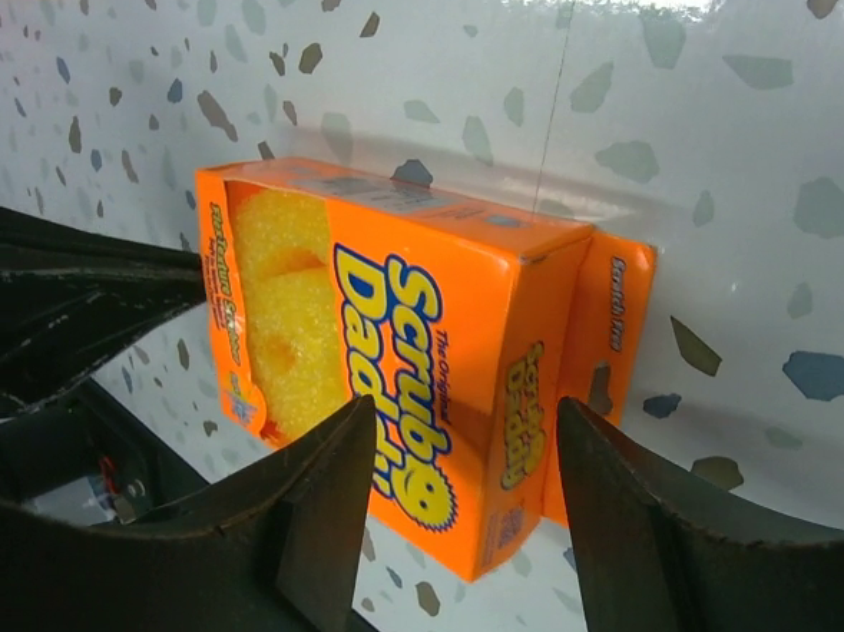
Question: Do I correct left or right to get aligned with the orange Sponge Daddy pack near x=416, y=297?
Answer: left

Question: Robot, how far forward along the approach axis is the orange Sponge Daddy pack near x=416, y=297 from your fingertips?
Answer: about 0.02 metres

